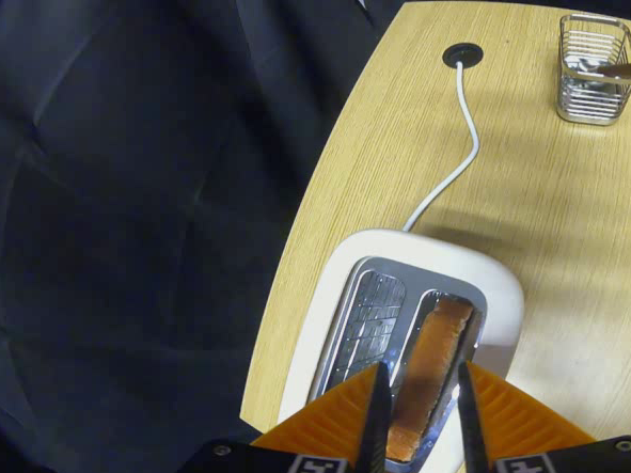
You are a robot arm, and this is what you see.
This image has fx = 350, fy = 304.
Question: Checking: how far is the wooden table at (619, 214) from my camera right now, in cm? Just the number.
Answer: 24.4

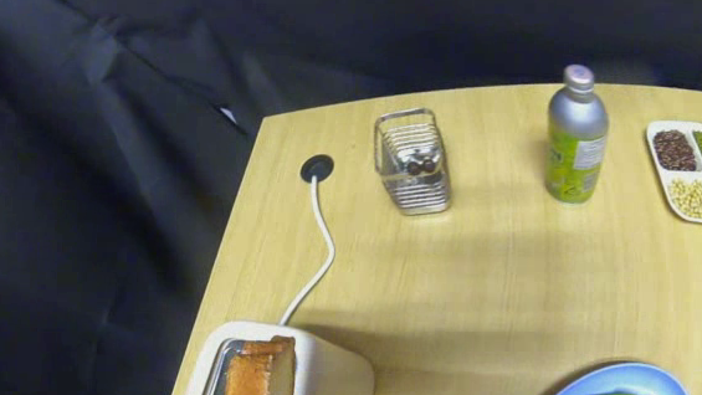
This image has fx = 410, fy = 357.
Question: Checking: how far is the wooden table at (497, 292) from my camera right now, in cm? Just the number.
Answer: 42.0

